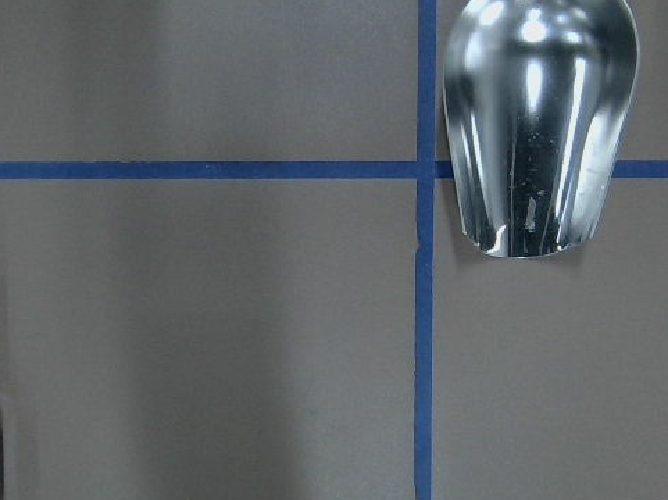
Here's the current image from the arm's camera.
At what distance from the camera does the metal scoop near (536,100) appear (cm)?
About 33.3 centimetres.
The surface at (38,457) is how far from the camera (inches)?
About 14.6 inches.
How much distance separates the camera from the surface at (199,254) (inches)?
About 14.5 inches.
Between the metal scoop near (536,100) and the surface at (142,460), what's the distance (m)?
About 0.295 metres.
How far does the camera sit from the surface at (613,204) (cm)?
About 36.1 centimetres.
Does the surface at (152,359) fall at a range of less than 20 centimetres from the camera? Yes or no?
No.
